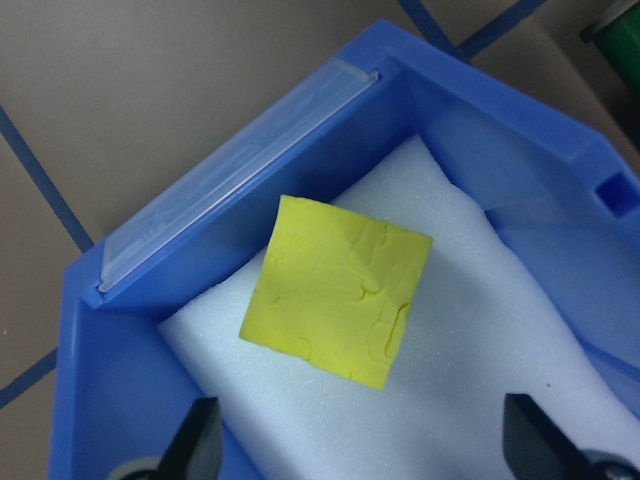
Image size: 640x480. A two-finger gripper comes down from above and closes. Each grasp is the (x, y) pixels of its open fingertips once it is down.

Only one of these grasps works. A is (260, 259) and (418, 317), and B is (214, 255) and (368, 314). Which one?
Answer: A

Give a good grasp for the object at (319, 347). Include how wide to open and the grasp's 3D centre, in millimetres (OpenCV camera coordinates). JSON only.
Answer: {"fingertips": [[253, 253], [429, 311]], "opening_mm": 82, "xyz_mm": [7, 18, 205]}

